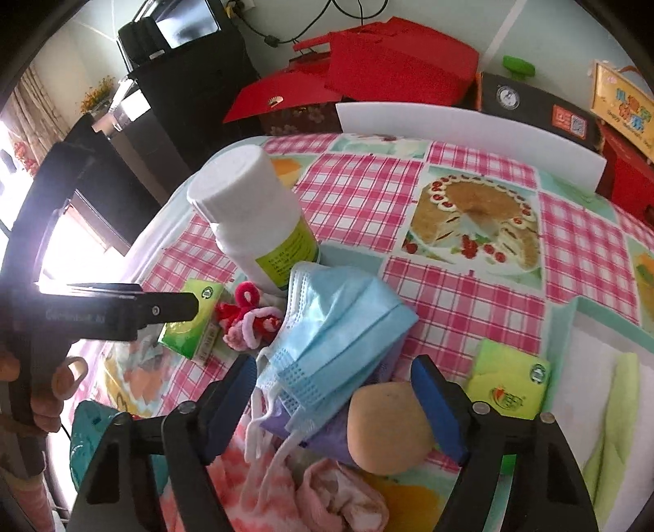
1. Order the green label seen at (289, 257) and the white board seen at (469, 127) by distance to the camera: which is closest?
the green label
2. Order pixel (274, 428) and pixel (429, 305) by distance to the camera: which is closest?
pixel (274, 428)
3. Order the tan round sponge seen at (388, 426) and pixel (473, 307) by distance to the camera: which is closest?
the tan round sponge seen at (388, 426)
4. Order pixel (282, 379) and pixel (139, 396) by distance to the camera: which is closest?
pixel (282, 379)
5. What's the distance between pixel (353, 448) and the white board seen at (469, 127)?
13.5 inches
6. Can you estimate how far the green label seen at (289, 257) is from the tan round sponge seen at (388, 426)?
4.2 inches
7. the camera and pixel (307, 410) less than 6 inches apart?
yep
